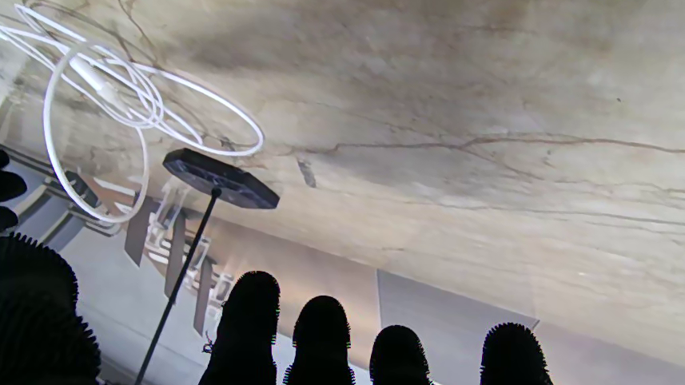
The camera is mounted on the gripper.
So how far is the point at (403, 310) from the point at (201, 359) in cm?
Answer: around 30.5 cm
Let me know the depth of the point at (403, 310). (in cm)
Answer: around 58.1 cm
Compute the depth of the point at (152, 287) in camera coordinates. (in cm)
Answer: around 71.4 cm
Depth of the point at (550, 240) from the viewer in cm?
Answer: around 22.8 cm
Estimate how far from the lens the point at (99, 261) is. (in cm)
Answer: around 78.6 cm
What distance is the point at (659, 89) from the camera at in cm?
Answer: around 10.5 cm
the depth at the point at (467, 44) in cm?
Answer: around 11.3 cm
